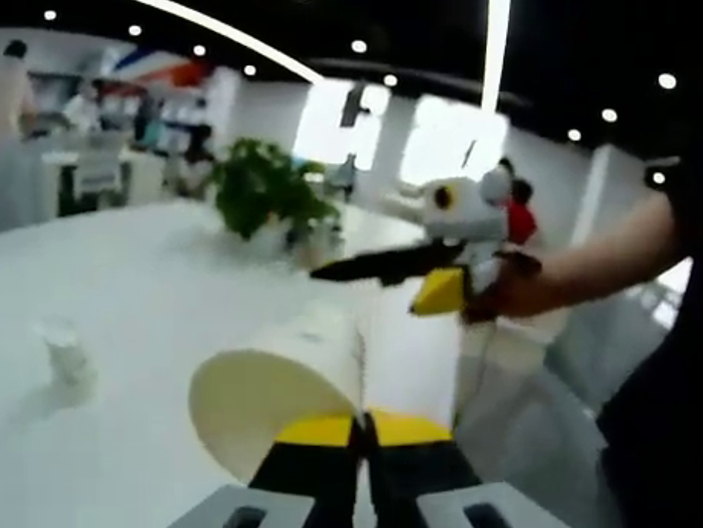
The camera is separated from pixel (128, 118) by 3.7 meters.
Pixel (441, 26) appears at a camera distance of 2.8 meters.
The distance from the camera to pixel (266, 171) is 0.8 meters.
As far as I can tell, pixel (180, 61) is 4.3 meters from the camera.
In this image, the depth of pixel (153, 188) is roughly 2.6 meters.
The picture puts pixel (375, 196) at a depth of 5.4 meters.
